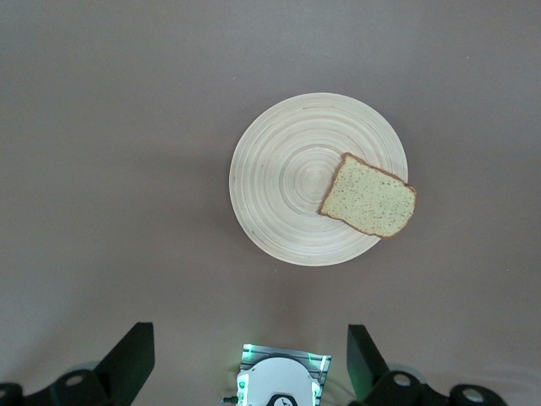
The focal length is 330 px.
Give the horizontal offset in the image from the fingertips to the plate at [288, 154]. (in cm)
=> Maybe 3.6cm to the right.
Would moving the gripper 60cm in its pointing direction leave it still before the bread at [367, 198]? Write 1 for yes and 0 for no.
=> 0
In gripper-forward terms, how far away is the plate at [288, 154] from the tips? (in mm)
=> 402mm from the fingertips.
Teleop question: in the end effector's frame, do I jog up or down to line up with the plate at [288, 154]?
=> It's up.
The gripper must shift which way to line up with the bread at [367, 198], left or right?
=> Should be right.
